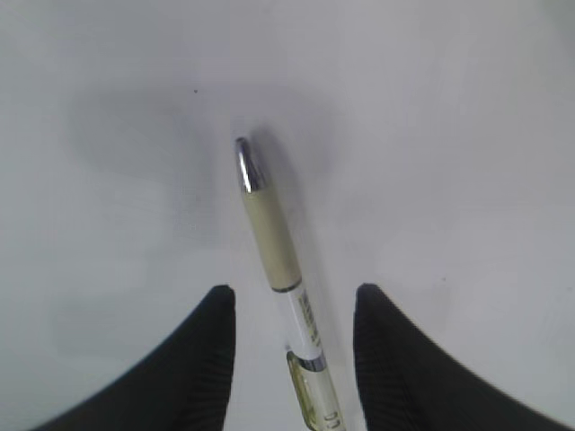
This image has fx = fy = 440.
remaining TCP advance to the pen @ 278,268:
31 mm.
